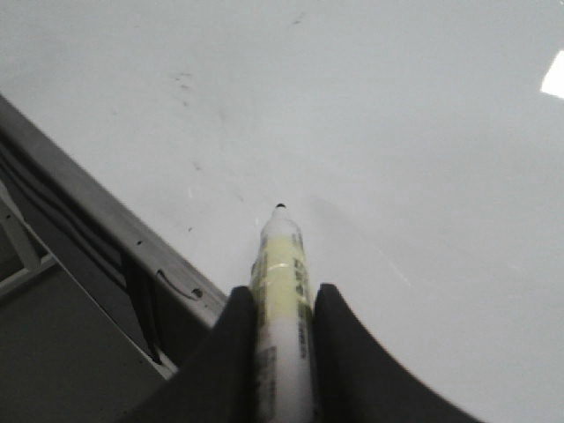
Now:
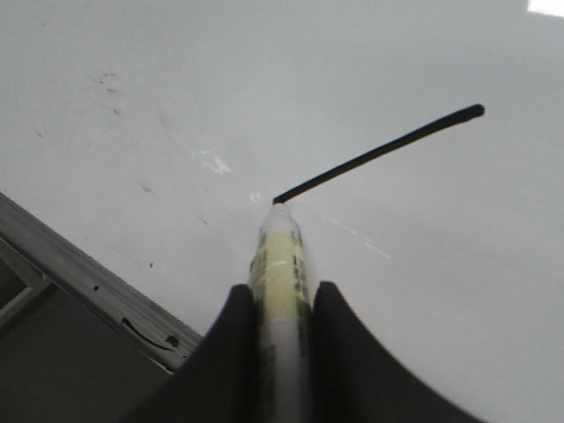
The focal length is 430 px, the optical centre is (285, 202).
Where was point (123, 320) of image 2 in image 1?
[158, 271]
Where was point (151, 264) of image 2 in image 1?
[190, 229]
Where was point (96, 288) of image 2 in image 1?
[139, 243]
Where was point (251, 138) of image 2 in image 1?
[292, 139]
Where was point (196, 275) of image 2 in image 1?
[227, 242]
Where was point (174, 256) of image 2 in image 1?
[210, 225]
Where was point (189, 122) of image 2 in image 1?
[244, 120]
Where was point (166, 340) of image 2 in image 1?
[192, 291]
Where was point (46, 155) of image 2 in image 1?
[116, 130]
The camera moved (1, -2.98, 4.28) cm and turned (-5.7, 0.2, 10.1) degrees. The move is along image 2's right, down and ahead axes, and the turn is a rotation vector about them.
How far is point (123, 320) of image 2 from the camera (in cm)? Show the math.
Same point in image 1: (158, 271)
Lens distortion: small
With the camera's turn undone = (158, 271) rotated by (5.7, -0.2, -10.1) degrees = (168, 249)
Shift in y = 249 - 320 = -71 px
Pixels from centre = 249 - 202 = 47 px
Depth = (focal length × move down - pixels from centre × move ahead) / shift = (430 × (-2.98) - 47 × 4.28) / (-71) = (-1281.4 - 201.16) / (-71) = -1482.56 / (-71) = 20.9 cm
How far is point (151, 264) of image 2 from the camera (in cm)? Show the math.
Same point in image 1: (190, 229)
Lens distortion: small
With the camera's turn undone = (190, 229) rotated by (5.7, -0.2, -10.1) degrees = (191, 203)
Shift in y = 203 - 264 = -61 px
Pixels from centre = 203 - 202 = 1 px
Depth = (focal length × move down - pixels from centre × move ahead) / shift = (430 × (-2.98) - 1 × 4.28) / (-61) = (-1281.4 - 4.28) / (-61) = -1285.68 / (-61) = 21.1 cm
